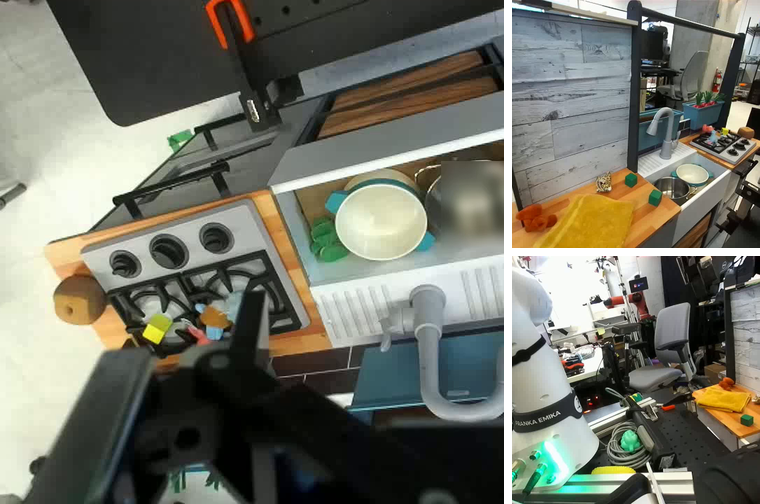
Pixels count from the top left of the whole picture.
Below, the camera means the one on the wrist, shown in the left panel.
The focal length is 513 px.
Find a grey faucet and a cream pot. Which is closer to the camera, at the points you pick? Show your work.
Grey faucet: at (429, 365), depth ≈ 62.0 cm
Cream pot: at (381, 220), depth ≈ 74.6 cm
Compare the depths: 62.0 < 74.6
Closer: grey faucet
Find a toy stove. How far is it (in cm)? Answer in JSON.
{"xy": [195, 241], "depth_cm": 71.9}
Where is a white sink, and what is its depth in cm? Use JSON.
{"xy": [353, 304], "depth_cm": 74.4}
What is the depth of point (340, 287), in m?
0.74
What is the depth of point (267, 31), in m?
0.42
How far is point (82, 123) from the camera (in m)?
1.35
